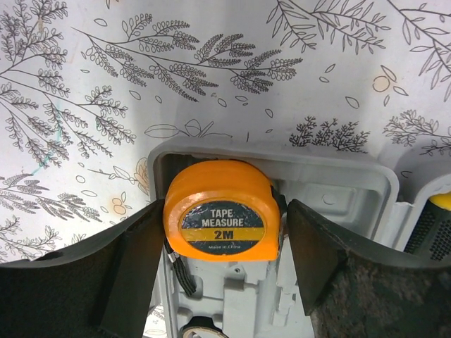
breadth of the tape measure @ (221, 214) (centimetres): 5
